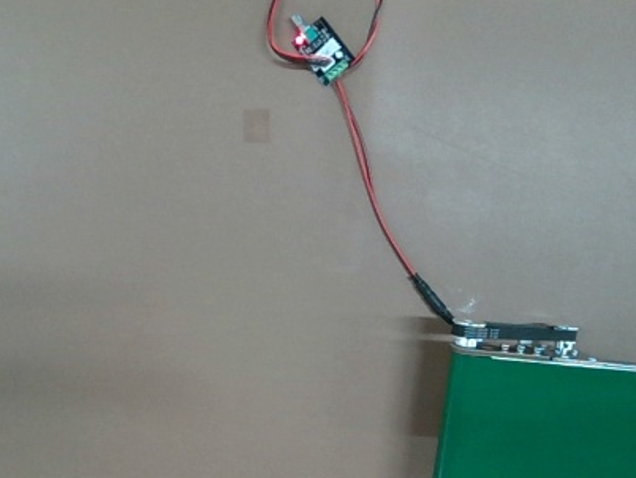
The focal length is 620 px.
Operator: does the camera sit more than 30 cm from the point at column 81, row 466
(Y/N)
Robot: Y
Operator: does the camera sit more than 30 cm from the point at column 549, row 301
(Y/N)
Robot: Y
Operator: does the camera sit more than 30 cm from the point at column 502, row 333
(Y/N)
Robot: Y
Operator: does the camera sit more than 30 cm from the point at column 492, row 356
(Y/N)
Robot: Y
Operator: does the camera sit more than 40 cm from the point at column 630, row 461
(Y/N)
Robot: Y
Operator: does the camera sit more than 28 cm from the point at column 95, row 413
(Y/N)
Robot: Y
